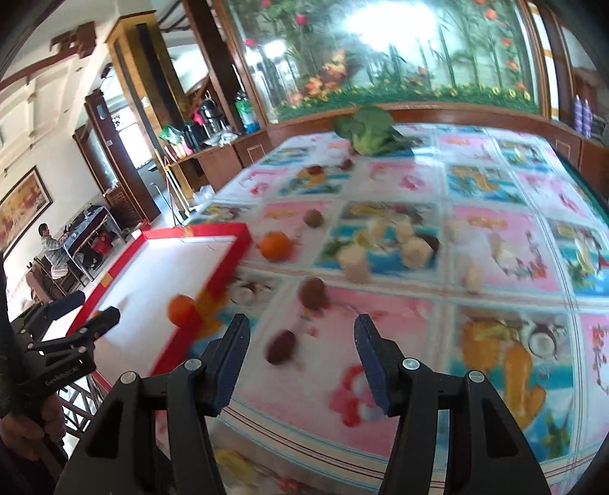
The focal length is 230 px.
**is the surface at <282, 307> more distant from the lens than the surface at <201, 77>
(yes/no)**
no

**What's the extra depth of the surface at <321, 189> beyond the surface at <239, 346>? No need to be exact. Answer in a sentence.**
It's 27 cm deeper.

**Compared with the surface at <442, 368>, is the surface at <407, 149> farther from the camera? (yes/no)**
yes

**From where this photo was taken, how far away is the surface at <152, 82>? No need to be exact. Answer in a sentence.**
The depth is 131 cm.

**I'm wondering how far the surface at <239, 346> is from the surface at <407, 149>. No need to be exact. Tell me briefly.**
Somewhere around 47 cm.

